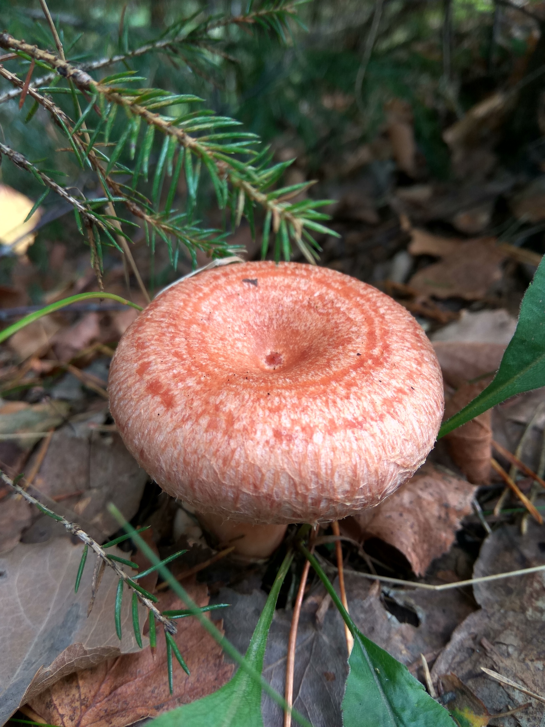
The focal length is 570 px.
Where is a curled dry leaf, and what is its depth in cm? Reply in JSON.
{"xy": [421, 515], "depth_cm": 13.1}
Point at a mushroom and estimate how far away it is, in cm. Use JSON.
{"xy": [277, 398], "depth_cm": 9.7}
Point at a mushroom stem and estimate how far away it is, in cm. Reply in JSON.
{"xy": [244, 535], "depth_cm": 12.8}
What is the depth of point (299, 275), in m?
0.127
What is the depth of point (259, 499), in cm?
9.4
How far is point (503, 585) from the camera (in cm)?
12.2
